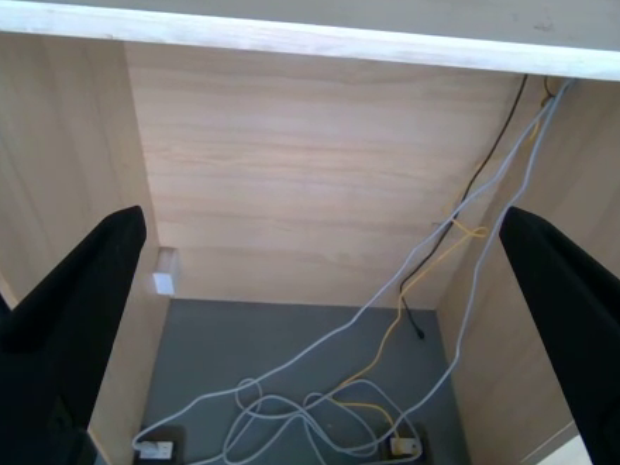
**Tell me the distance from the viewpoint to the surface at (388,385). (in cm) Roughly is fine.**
roughly 117 centimetres

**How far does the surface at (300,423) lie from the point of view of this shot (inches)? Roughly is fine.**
roughly 43 inches

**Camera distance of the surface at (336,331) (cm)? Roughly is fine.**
roughly 124 centimetres

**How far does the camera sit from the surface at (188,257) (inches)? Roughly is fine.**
roughly 45 inches

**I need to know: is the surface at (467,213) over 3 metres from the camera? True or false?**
false

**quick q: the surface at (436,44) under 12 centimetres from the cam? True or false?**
false

